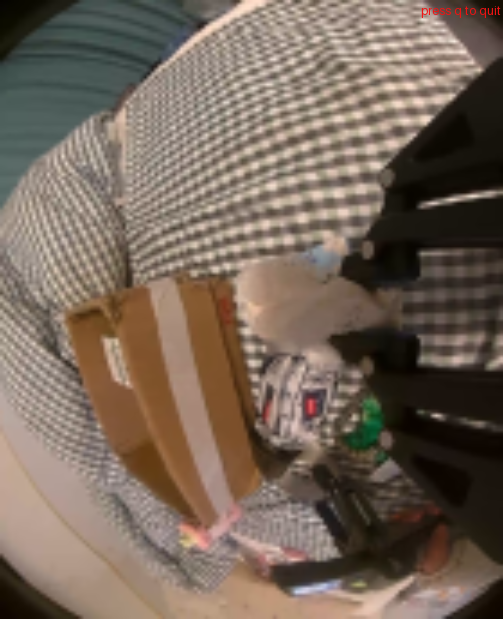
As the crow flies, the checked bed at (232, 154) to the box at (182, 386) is 10.0 inches.
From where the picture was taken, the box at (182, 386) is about 7.9 inches away.
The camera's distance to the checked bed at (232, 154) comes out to 9.2 inches.
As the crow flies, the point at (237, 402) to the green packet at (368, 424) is 5.7 inches.
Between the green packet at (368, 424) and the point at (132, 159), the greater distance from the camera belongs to the point at (132, 159).
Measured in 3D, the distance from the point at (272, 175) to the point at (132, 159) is 12.6 inches.
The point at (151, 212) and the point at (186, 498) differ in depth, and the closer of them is the point at (186, 498).
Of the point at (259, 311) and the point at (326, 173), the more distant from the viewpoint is the point at (326, 173).
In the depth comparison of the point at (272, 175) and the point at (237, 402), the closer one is the point at (272, 175).
